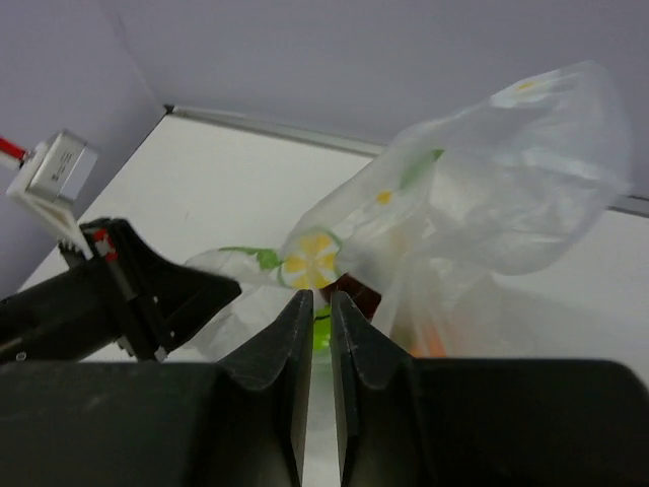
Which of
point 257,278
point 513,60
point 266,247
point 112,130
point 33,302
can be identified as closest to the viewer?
point 33,302

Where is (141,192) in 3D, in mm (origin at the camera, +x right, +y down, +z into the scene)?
(-312, -86, 691)

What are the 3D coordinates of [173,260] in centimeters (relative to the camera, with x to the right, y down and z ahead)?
(-21.9, 2.7, 59.4)

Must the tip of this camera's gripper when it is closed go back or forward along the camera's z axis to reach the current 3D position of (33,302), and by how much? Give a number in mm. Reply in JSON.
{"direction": "forward", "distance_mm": 88}

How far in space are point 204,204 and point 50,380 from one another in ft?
2.08

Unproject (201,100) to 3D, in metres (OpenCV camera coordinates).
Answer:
(-0.229, -0.270, 0.762)

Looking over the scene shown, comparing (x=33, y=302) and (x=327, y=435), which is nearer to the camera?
(x=33, y=302)

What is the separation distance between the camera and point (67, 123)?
67.9 centimetres

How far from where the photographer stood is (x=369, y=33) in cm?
48.2

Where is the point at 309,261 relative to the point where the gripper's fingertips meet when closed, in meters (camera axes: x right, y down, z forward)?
(-0.009, -0.005, 0.180)

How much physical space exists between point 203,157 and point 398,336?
0.47 metres

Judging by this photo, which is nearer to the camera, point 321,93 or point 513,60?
point 513,60

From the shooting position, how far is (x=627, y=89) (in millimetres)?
409

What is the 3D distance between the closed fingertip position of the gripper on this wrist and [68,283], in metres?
0.19

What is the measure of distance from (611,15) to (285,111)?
45.3 cm

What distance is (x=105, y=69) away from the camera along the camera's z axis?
718 mm

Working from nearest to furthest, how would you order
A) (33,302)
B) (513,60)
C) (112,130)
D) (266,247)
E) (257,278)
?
(33,302) → (257,278) → (513,60) → (266,247) → (112,130)

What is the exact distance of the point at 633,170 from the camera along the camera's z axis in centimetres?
48.6

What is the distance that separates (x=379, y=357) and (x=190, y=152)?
2.328 feet

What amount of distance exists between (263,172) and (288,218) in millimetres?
111

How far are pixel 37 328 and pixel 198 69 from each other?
1.883 feet

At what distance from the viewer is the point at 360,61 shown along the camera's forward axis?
523mm

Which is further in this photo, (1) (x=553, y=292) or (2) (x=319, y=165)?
(2) (x=319, y=165)

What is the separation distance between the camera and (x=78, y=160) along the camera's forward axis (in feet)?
0.79

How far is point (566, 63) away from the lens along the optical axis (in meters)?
0.41

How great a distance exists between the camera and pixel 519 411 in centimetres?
3.1

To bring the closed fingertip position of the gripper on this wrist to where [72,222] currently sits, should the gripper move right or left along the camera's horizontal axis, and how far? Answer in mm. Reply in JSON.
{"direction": "left", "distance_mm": 150}
